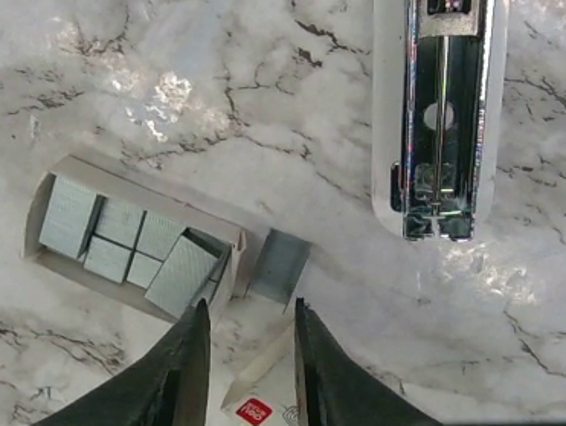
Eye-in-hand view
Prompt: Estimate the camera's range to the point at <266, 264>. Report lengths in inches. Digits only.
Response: 6.8

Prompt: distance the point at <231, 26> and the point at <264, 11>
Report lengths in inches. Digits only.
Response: 0.4

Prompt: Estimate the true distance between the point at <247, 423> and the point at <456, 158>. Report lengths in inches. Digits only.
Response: 4.0

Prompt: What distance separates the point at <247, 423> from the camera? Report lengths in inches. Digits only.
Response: 6.9

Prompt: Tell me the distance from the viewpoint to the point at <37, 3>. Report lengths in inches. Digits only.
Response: 6.1

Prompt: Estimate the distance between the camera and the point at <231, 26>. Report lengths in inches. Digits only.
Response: 5.9

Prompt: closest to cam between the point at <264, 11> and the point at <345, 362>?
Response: point at <345, 362>

